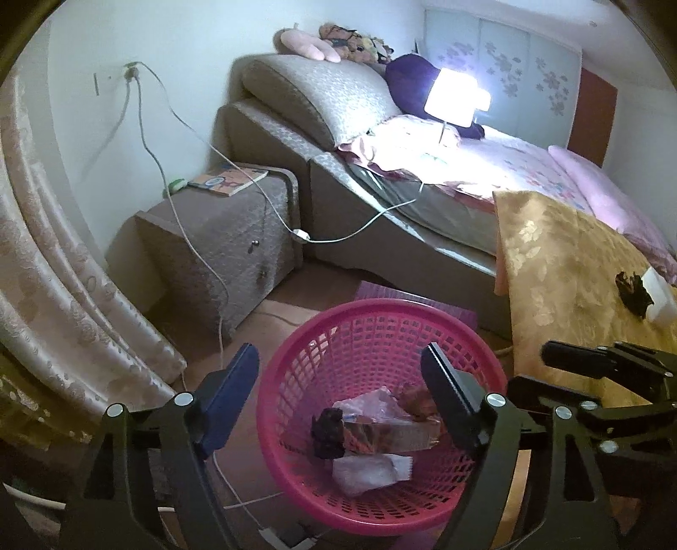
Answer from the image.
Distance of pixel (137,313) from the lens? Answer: approx. 49.8 cm
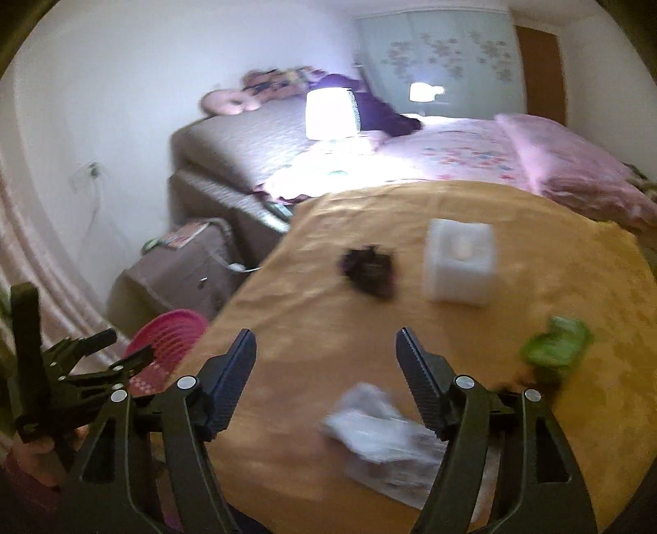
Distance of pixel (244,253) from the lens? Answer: approx. 113.1 cm
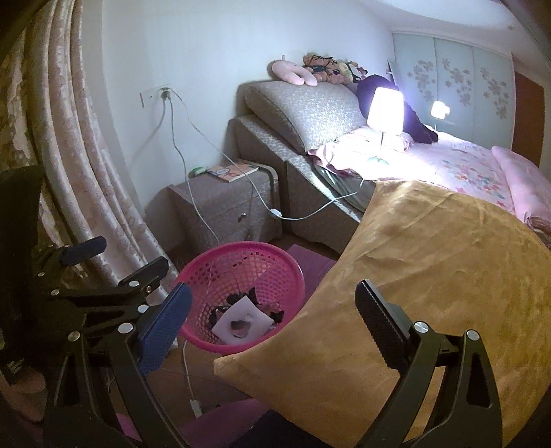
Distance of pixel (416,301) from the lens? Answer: approx. 18.0 cm
